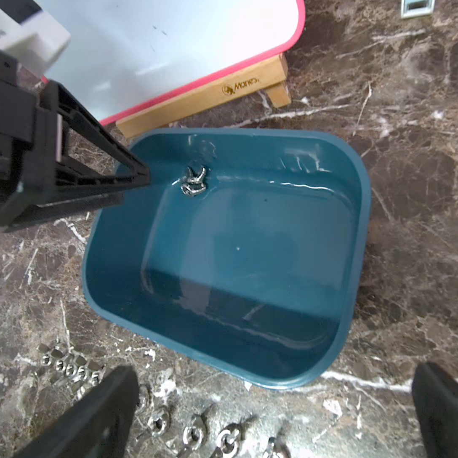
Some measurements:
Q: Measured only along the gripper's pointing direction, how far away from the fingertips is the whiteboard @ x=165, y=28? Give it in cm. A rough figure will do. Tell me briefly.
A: The gripper's remaining advance to be level with the whiteboard @ x=165, y=28 is 24 cm.
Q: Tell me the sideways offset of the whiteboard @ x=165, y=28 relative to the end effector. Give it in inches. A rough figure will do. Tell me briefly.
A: In the left-right direction, the whiteboard @ x=165, y=28 is displaced from the claw by 4 in left.
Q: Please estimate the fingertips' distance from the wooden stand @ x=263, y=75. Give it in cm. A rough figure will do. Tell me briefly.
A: The distance from the fingertips to the wooden stand @ x=263, y=75 is 24 cm.
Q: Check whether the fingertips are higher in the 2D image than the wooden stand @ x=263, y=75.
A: No.
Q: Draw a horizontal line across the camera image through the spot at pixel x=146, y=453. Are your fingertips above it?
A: Yes.
